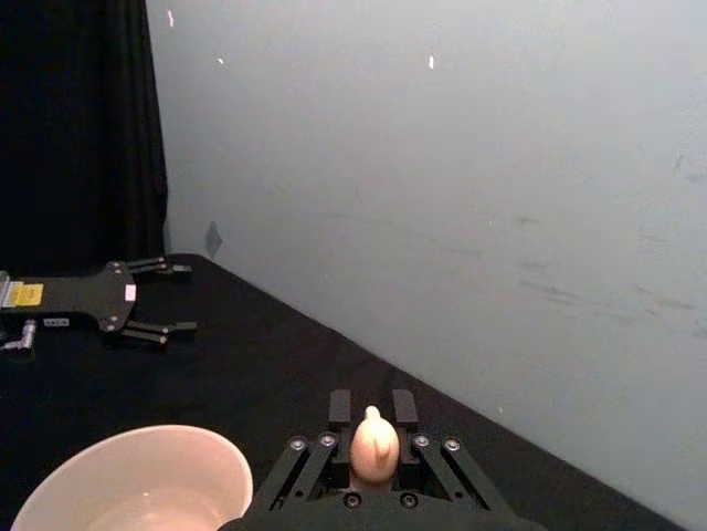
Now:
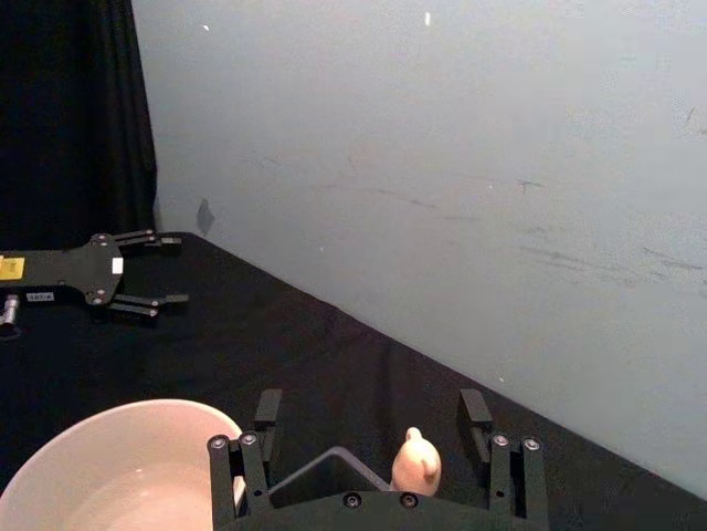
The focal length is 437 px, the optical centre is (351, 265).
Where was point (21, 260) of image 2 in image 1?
[40, 287]
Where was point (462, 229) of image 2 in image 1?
[463, 262]
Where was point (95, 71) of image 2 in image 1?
[113, 98]
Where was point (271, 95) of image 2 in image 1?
[281, 127]
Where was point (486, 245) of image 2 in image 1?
[486, 277]
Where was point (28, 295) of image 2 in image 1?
[45, 321]
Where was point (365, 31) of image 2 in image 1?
[372, 71]
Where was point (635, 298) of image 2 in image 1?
[630, 334]
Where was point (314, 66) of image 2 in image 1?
[323, 102]
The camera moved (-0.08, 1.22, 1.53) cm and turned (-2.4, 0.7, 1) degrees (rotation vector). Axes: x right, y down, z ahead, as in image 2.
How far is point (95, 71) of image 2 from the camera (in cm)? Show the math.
In image 1: (113, 98)
Lens distortion: small
Corrected for the turn = (113, 98) rotated by (2.4, -0.7, -1) degrees = (99, 80)
Shift in y = 80 − 71 = 9 px, too small to triangulate
Depth ≈ 84.3 cm
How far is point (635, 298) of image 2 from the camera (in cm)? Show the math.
In image 1: (630, 334)
Lens distortion: small
Corrected for the turn = (630, 334) rotated by (2.4, -0.7, -1) degrees = (622, 310)
Shift in x = 622 − 635 = -13 px
Pixels from centre = 622 − 351 = 271 px
Depth = (focal length × move right − pixels from centre × move ahead) ÷ shift = (437 × (-0.08) − 271 × 1.53) ÷ (-13) = (-34.96 − 414.63) ÷ (-13) = -449.59 ÷ (-13) = 34.6 cm
